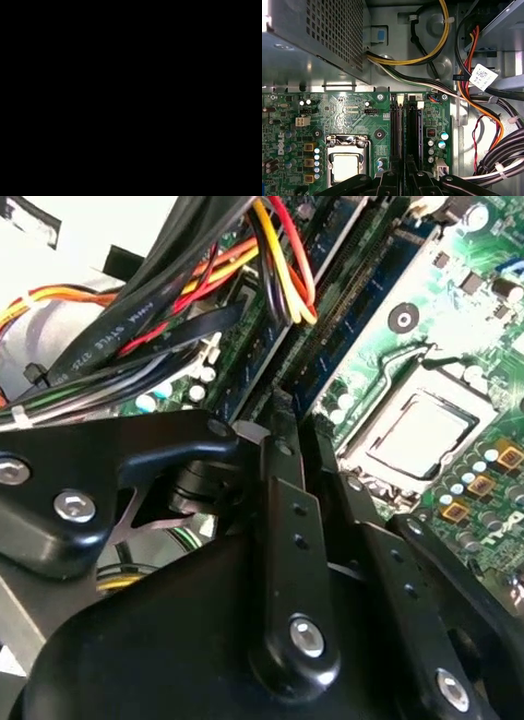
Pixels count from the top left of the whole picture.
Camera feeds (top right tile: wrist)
Looking at this photo, what's the depth of the green motherboard seen at [344, 110]?
That's 7.5 in.
Which is at a greater distance from the camera, the perforated grey power supply seen at [315, 36] or the point at [436, 146]?
Looks like the point at [436, 146].
Tell me how far it is between the perforated grey power supply seen at [315, 36] and the green motherboard seen at [344, 110].
4.9 in
Is the point at [357, 185] less than 2 in from the camera? Answer yes or no.
No
Is the point at [354, 157] out past 13 in from the camera? Answer yes or no.
No
The point at [413, 164] or the point at [457, 165], which one's closer?
The closer one is the point at [413, 164].
Between the point at [445, 40] and the point at [457, 65], which is at greater depth?
The farther one is the point at [457, 65].
